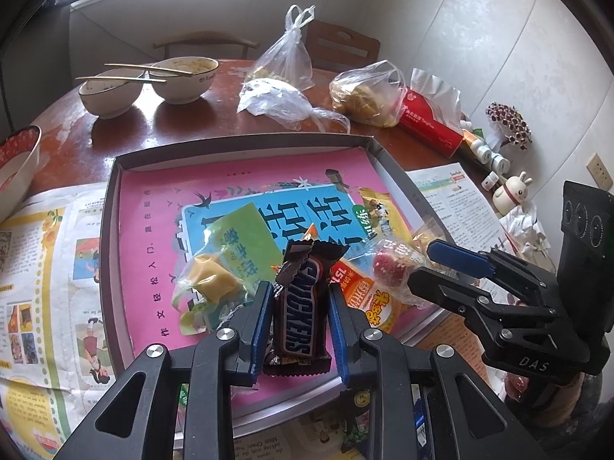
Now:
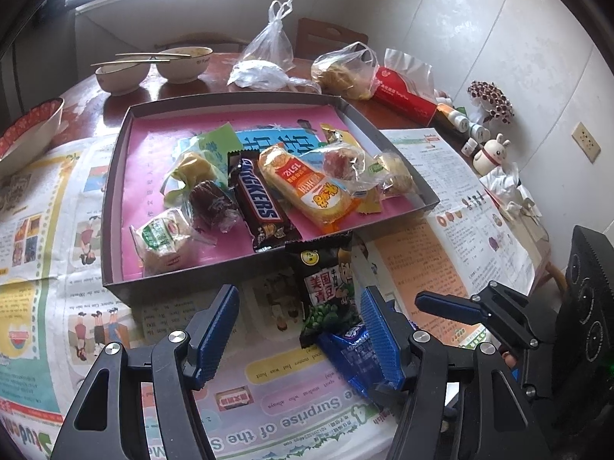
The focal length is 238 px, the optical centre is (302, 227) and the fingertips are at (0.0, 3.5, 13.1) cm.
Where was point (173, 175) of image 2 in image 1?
[187, 287]
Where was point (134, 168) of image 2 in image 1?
[131, 255]
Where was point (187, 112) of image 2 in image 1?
[191, 161]
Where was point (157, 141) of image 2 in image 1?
[156, 210]
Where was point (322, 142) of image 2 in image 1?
[357, 205]
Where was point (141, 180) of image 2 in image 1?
[143, 276]
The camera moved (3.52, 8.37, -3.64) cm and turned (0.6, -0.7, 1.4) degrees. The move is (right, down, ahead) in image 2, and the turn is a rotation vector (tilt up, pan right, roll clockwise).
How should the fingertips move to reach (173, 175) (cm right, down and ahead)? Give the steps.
In image 1: (187, 287)
Lens distortion: too large to triangulate
Depth ≈ 16.3 cm
Right of the camera ≈ -10.0 cm
Down from the camera ≈ -4.1 cm
Offset = (right, down, depth) − fingertips = (-10.0, -4.1, 16.3) − (0.0, 3.5, 13.1) = (-10.0, -7.6, 3.2) cm
Is that point where the fingertips would close? no
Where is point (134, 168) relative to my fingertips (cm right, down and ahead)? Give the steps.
In image 1: (131, 255)
Lens distortion: too large to triangulate
Depth ≈ 18.3 cm
Right of the camera ≈ -16.1 cm
Down from the camera ≈ -5.7 cm
Offset = (right, down, depth) − fingertips = (-16.1, -5.7, 18.3) − (0.0, 3.5, 13.1) = (-16.1, -9.2, 5.2) cm
Is that point where the fingertips would close? no
